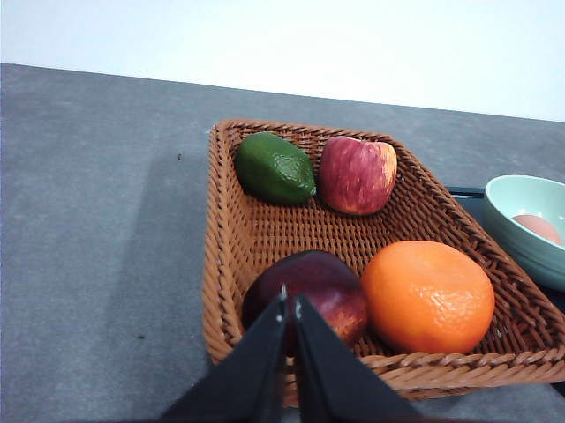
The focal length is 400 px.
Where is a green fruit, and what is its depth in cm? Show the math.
Location: (274, 168)
Edge pixels: (237, 151), (315, 190)
Span in the image = √((315 − 237)² + (190 − 151)²) = 87 px
True span ≈ 7.9 cm
Depth = focal length × true span / span in the image = 400 × 7.9 / 87 = 36.3 cm
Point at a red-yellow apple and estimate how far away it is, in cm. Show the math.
Location: (357, 174)
Edge pixels: (318, 171), (394, 182)
Span in the image = √((394 − 318)² + (182 − 171)²) = 77 px
True span ≈ 6.9 cm
Depth = focal length × true span / span in the image = 400 × 6.9 / 77 = 35.8 cm
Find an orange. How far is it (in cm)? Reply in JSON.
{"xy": [429, 297], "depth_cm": 21.7}
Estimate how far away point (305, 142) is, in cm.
41.5
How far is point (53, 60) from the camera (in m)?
0.633
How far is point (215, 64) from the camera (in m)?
0.677
